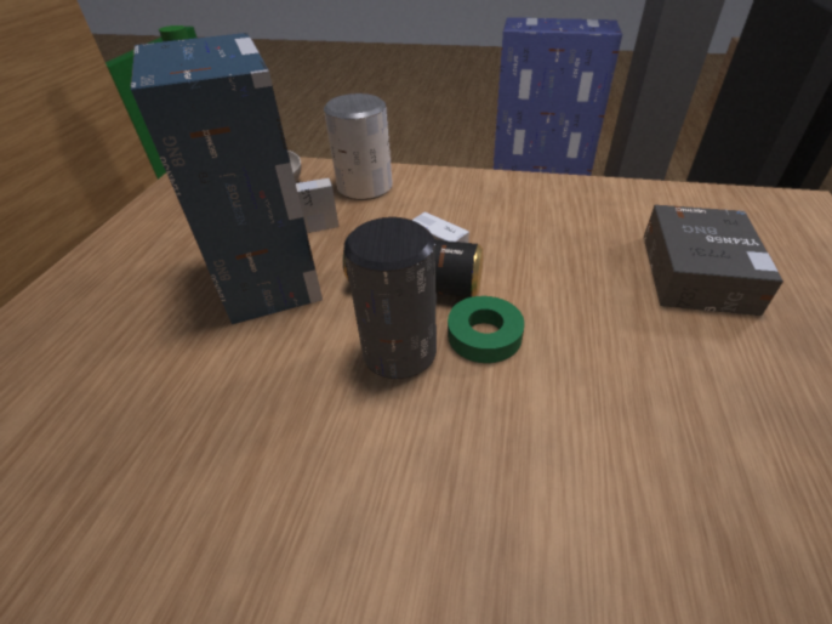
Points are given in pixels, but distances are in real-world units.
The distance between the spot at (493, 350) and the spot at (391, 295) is 0.114 m.
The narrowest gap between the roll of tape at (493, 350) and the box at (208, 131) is 0.133 m.
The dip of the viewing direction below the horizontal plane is 42°.
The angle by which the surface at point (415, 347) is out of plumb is 0°.
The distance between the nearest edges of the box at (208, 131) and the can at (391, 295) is 0.077 m.
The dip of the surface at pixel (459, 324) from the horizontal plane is 0°.
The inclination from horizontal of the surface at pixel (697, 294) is 90°.
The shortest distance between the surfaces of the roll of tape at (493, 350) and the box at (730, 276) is 0.144 m.
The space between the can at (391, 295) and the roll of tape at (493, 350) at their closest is 0.013 m.
